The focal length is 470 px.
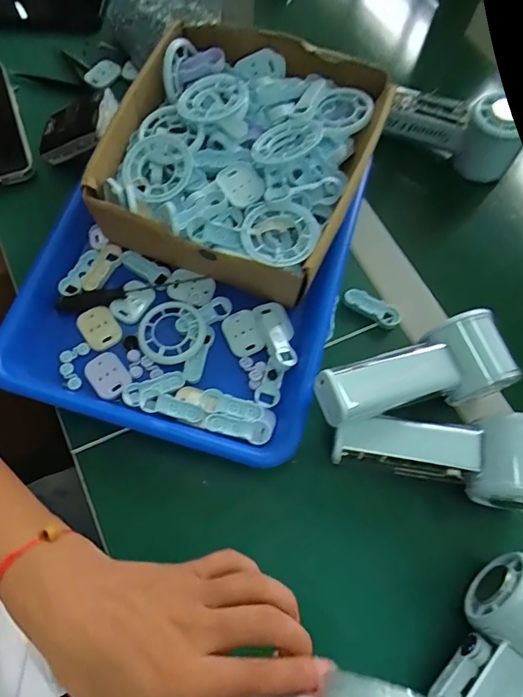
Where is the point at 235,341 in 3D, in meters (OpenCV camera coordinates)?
(-0.023, -0.003, 0.401)

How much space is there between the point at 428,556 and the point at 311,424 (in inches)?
5.12

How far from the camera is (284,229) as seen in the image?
0.384m

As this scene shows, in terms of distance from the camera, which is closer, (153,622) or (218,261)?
(153,622)

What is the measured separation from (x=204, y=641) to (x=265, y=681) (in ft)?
0.112

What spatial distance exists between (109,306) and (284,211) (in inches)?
6.59

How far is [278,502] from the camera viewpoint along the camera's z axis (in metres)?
0.372

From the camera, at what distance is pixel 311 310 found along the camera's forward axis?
1.324ft

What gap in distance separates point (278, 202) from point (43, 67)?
430 mm

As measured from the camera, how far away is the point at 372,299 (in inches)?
16.75

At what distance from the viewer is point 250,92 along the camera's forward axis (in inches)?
16.19

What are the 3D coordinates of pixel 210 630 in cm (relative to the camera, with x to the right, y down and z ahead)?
(-2.6, 14.3, 22.3)

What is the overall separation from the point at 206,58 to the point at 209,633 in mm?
438

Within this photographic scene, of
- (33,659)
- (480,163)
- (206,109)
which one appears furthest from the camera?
(480,163)

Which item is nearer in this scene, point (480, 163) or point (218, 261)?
point (218, 261)

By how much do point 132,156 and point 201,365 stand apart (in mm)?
180

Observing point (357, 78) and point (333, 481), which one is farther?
point (357, 78)

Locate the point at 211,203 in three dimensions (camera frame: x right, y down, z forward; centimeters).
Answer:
(-4.2, -11.2, 38.2)

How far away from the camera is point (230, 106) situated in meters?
0.398

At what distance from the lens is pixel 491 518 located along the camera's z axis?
1.143ft

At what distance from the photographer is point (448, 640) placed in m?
0.318

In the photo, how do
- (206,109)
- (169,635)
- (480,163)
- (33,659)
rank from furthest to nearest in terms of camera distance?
(480,163) → (206,109) → (33,659) → (169,635)

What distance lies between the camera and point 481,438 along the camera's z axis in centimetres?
34.5
